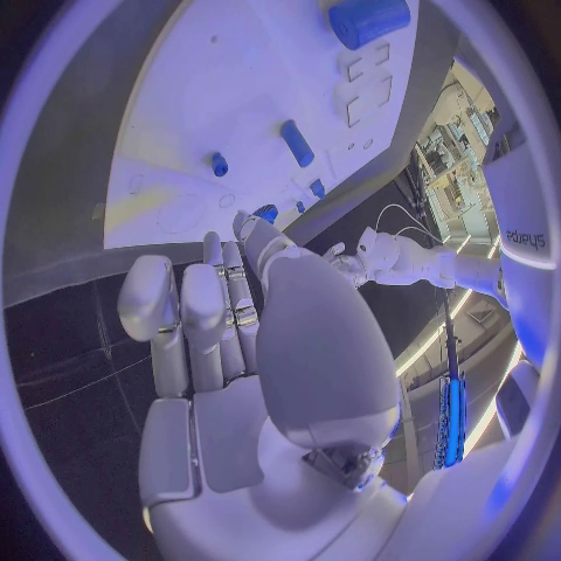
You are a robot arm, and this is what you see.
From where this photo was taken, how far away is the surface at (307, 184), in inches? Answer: 10.8 in
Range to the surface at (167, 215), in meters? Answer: 0.168 m
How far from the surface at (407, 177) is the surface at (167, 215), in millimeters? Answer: 996 mm
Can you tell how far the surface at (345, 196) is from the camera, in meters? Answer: 0.477 m
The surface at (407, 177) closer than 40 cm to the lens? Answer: no
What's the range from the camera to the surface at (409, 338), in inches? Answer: 30.4 in
